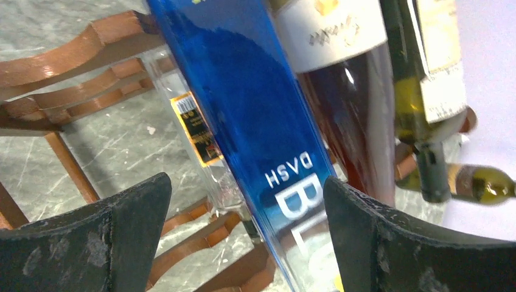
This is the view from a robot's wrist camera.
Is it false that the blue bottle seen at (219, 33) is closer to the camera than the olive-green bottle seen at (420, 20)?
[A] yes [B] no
B
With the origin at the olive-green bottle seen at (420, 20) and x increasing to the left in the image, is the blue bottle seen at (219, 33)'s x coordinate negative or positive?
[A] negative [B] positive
B
